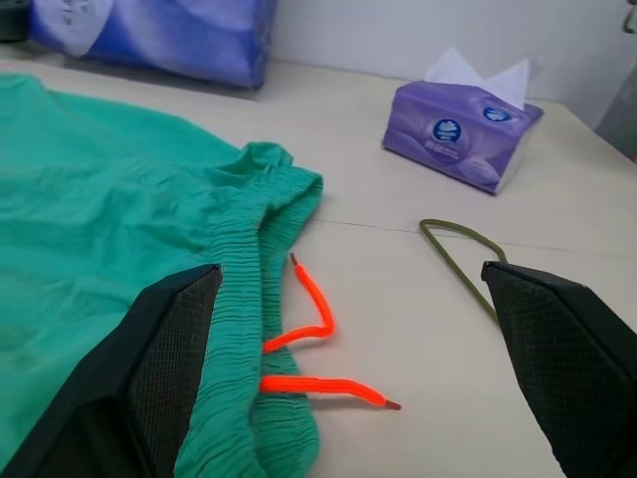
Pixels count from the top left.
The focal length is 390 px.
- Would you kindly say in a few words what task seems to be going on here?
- handling a garment's drawstring
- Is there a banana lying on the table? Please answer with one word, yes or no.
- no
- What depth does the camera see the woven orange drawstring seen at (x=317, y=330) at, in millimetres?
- 195mm.
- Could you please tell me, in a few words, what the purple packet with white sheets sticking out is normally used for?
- holding and dispensing tissues
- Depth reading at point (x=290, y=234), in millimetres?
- 259mm.
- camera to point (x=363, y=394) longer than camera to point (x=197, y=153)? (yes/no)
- No.
